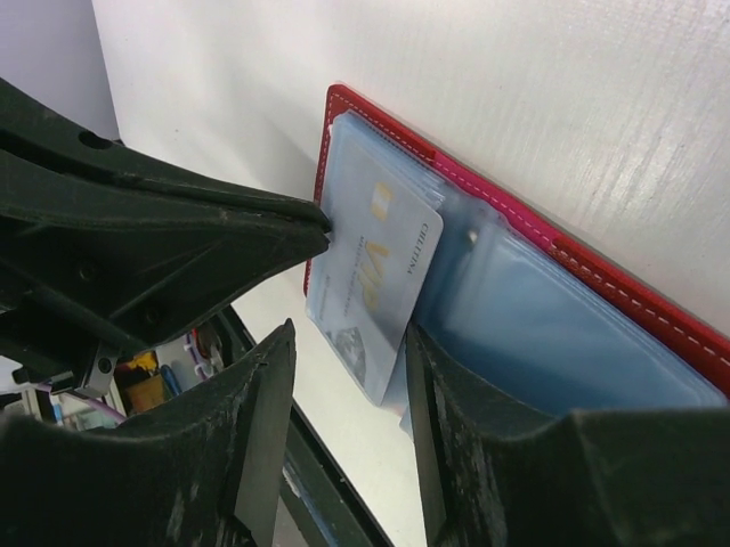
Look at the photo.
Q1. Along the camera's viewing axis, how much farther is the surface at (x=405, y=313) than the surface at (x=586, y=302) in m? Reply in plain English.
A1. The depth offset of the surface at (x=405, y=313) relative to the surface at (x=586, y=302) is 0.051 m.

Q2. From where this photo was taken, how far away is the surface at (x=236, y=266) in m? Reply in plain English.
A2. The camera depth at the surface at (x=236, y=266) is 0.165 m.

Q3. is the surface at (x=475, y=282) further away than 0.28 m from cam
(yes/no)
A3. No

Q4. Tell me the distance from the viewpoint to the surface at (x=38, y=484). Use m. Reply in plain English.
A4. Looking through the camera, the surface at (x=38, y=484) is about 0.038 m away.

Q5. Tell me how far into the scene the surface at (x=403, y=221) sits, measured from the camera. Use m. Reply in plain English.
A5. From the viewpoint of this photo, the surface at (x=403, y=221) is 0.135 m away.

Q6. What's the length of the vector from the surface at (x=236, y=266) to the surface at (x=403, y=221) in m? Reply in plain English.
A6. From the surface at (x=236, y=266) to the surface at (x=403, y=221) it is 0.067 m.

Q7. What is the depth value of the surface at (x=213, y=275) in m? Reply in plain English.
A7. Seen from the camera, the surface at (x=213, y=275) lies at a depth of 0.166 m.

